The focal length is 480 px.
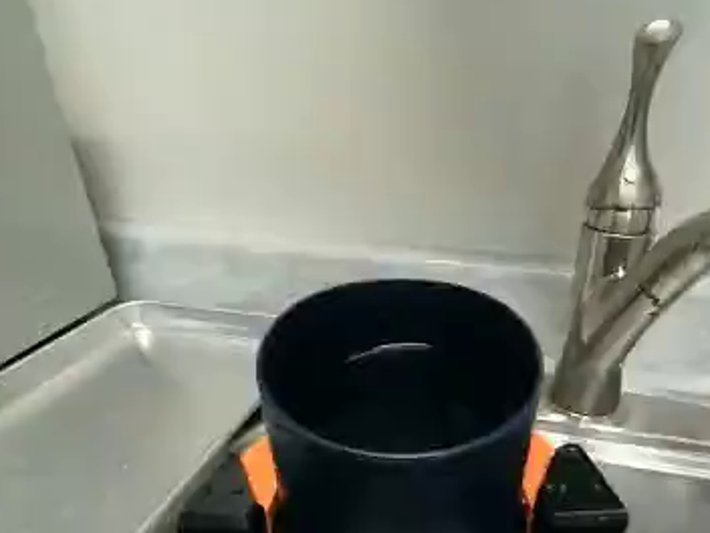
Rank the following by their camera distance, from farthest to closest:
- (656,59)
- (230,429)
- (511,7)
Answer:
(511,7)
(230,429)
(656,59)

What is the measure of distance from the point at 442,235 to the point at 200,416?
27.4cm

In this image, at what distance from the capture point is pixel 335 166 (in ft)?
1.596

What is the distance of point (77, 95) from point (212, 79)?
0.525ft

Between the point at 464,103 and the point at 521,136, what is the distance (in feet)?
0.181

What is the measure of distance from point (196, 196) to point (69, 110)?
157 millimetres

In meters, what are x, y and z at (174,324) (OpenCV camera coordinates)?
(-0.196, 0.065, 0.541)

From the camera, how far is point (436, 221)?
1.547 feet

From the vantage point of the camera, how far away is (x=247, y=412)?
1.215 ft

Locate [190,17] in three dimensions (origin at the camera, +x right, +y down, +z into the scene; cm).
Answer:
(-14.5, -21.9, 48.3)

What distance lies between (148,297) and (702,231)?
54.0 cm

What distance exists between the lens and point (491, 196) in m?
0.448

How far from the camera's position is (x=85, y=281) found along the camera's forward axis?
20.05 inches

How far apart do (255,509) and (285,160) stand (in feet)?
1.353

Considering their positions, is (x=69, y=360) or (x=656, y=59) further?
(x=69, y=360)

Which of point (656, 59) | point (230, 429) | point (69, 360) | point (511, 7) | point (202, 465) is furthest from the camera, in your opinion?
point (69, 360)

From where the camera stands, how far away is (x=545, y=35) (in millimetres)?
394

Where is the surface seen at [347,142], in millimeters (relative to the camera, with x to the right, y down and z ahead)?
(-5, -113, 475)

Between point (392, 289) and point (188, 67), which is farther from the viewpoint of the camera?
point (188, 67)

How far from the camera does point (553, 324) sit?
43.8 cm

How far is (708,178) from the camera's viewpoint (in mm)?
386

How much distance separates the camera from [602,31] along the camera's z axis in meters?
0.380

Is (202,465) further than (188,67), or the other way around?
(188,67)
